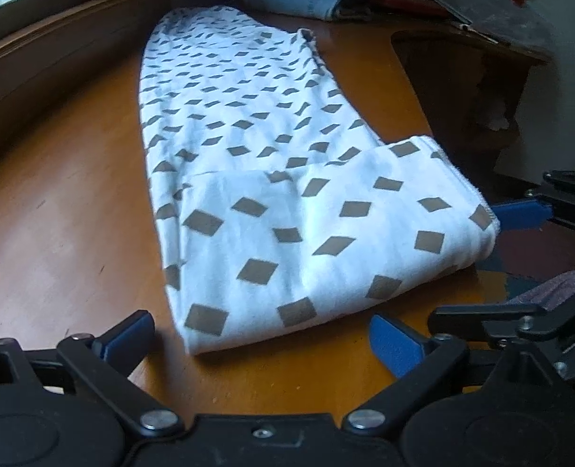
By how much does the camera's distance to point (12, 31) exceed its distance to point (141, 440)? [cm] About 26.2 cm
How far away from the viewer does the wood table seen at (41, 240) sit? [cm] About 17.5 cm
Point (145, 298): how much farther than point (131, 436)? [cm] About 10.0 cm
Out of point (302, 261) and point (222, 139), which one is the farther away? Point (222, 139)
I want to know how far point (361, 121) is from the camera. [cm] About 25.1 cm
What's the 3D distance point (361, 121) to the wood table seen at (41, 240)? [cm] About 23.5 cm
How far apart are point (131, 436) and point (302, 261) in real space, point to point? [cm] About 11.0 cm
